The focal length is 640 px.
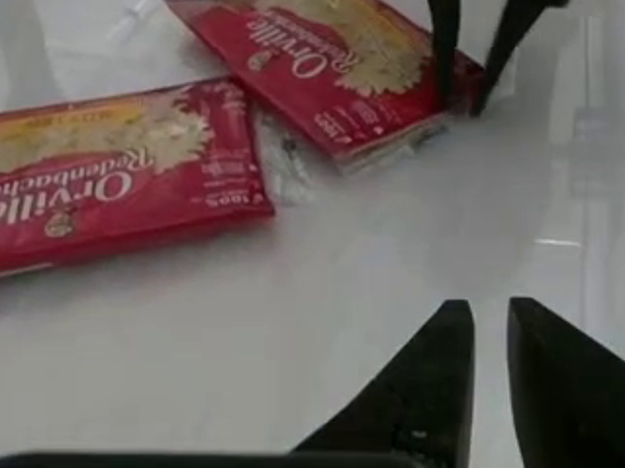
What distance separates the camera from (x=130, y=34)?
371mm

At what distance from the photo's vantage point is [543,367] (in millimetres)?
79

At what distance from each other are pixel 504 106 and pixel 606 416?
259 millimetres

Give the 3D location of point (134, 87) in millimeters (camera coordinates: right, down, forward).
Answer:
(-87, -74, 337)

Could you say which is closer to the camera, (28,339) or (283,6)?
(28,339)

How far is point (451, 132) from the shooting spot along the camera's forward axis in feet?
0.955

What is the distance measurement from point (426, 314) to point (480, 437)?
1.94 inches

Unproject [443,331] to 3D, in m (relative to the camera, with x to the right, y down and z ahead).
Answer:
(0.019, 0.014, 0.088)

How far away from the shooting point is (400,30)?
1.091 feet

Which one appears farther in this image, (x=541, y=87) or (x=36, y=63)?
(x=36, y=63)

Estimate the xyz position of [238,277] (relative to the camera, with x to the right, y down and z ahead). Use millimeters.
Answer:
(-27, 16, 250)

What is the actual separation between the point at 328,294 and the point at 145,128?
0.118m

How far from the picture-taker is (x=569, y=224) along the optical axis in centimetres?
24.6

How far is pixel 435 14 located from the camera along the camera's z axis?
0.289m

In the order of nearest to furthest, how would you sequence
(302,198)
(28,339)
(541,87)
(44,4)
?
(28,339) → (302,198) → (541,87) → (44,4)

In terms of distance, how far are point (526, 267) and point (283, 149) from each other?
0.401ft

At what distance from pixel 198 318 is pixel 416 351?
0.168m

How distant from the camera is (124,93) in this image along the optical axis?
13.20 inches

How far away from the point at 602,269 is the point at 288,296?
0.392ft

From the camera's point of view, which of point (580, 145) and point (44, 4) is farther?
point (44, 4)

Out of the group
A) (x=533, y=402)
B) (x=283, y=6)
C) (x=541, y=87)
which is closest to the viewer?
(x=533, y=402)

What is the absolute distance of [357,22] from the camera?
0.340 m

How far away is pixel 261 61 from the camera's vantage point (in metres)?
0.321
